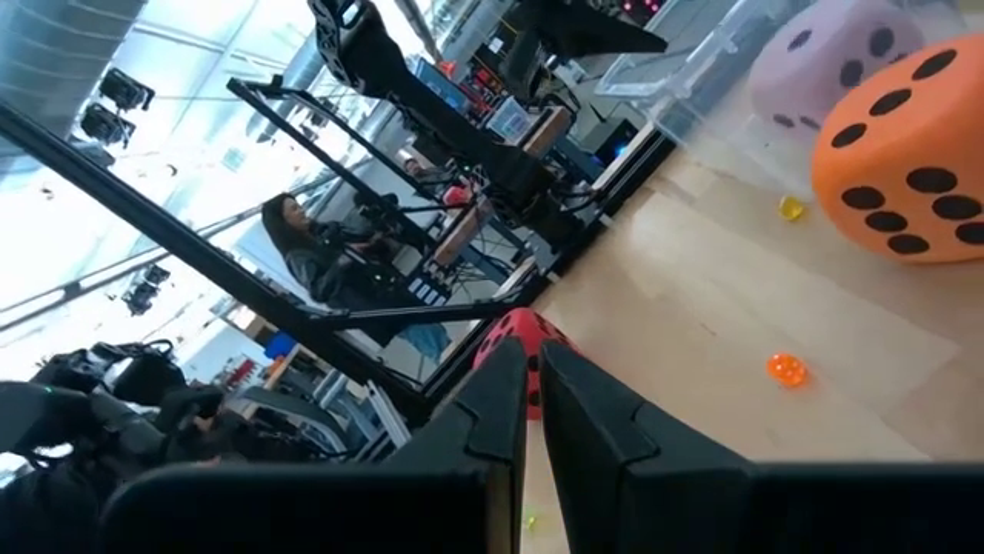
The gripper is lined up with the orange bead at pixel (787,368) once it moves 15.9 cm to the right and 9.3 cm down.
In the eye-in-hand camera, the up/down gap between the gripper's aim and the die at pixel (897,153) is 2.9 cm up.
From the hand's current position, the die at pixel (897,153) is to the right.
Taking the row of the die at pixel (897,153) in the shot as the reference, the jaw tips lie below it.
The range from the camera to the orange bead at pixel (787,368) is 28.2 cm.
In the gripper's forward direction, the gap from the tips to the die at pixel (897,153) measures 13.2 cm.
